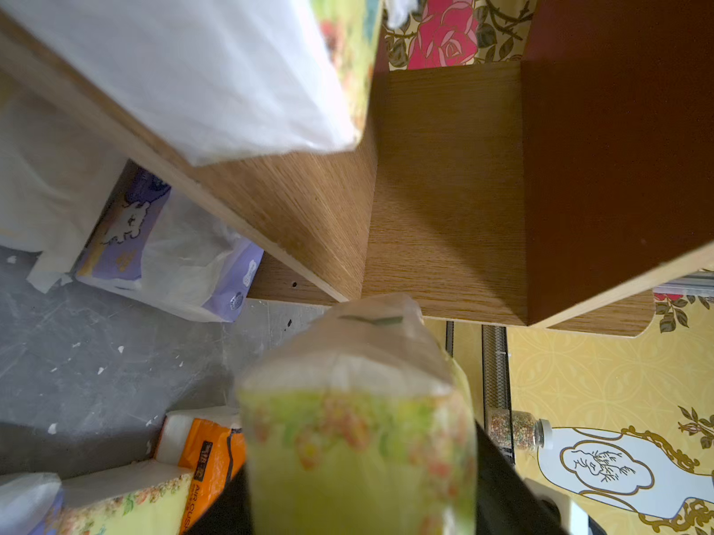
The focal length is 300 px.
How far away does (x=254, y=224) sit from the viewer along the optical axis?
11.6 centimetres

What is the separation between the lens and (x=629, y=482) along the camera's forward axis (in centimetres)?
57.3

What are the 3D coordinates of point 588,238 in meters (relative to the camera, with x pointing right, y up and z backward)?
(0.118, 0.014, -0.145)

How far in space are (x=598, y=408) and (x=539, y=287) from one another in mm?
660

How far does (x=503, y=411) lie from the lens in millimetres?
580

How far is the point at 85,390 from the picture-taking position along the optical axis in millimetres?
226

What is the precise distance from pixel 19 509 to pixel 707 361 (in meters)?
1.097

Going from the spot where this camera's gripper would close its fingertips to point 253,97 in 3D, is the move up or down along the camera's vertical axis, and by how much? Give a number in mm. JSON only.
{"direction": "up", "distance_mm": 78}

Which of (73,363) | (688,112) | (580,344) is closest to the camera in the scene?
(688,112)

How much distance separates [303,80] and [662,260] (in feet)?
0.393

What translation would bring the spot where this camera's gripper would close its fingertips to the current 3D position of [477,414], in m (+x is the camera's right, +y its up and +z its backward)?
(0.260, -0.252, -0.551)

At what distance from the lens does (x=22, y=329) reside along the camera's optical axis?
191 mm

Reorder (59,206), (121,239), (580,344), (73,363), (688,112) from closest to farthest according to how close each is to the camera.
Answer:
(688,112) → (59,206) → (121,239) → (73,363) → (580,344)

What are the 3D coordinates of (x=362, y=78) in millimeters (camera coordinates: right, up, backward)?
(1, 36, -60)

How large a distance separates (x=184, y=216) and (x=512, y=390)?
76.6 cm

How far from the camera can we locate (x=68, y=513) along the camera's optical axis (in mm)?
180

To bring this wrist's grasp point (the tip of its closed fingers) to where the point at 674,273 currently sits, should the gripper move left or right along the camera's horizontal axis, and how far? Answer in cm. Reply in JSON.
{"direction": "right", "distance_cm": 10.1}

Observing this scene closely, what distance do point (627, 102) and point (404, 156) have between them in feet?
0.664

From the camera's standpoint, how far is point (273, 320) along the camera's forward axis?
0.462m

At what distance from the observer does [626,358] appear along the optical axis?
0.686 metres

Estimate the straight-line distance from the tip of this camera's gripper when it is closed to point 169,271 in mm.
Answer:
147

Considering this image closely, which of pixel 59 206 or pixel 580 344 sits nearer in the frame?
pixel 59 206

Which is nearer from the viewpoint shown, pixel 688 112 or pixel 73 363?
pixel 688 112

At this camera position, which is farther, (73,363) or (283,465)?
(73,363)

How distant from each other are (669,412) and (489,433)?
0.428m

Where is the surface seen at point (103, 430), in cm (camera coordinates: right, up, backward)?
(-19.1, -11.5, -23.9)

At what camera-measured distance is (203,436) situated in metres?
0.273
